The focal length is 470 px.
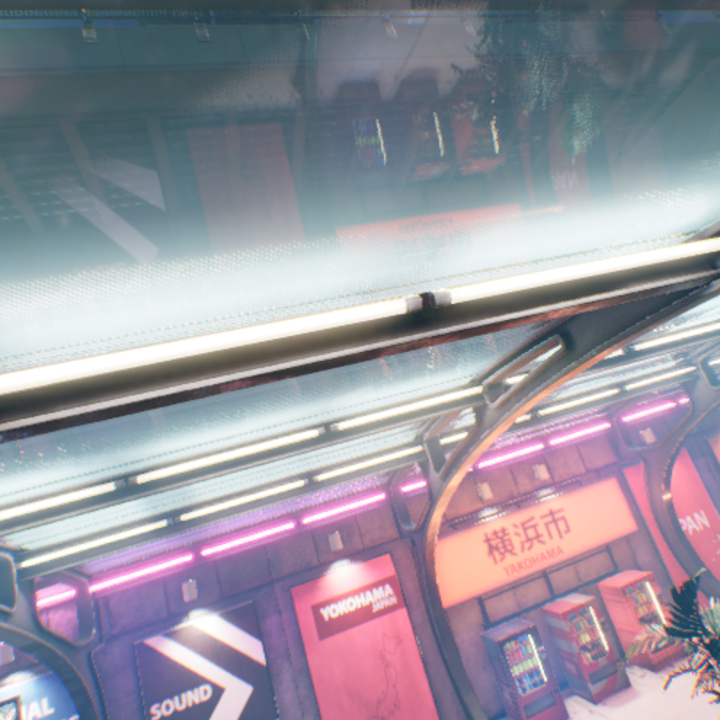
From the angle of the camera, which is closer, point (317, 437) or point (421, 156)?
point (317, 437)

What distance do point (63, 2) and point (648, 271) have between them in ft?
33.5

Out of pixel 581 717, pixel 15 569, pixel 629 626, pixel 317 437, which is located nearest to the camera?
pixel 317 437

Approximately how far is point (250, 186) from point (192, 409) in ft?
73.0

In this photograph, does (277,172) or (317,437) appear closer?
(317,437)

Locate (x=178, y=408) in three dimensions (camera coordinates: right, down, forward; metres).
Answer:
(-12.68, 3.35, 32.41)

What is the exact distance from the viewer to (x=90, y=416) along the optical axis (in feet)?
7.06

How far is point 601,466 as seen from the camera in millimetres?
14344

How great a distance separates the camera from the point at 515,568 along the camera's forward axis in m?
12.5

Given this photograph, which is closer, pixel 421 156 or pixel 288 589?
pixel 288 589

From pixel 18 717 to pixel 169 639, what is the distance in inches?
163

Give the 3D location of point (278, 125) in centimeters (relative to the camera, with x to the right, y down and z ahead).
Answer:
(-213, -611, 1215)

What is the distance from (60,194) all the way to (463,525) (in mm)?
13885

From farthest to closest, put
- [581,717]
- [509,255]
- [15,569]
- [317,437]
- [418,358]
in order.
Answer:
1. [418,358]
2. [509,255]
3. [581,717]
4. [15,569]
5. [317,437]

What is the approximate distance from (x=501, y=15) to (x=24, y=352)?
19869 mm

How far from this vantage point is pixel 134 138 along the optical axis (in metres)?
11.4

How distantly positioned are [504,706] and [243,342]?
13399 millimetres

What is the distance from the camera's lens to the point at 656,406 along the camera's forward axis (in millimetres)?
14351

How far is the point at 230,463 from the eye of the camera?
5651mm

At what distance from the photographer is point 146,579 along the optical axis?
10.1m

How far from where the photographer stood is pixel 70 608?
10384 millimetres

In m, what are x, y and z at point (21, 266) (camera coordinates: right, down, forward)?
(-8.80, -2.41, 12.07)

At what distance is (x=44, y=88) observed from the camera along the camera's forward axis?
32.9 feet
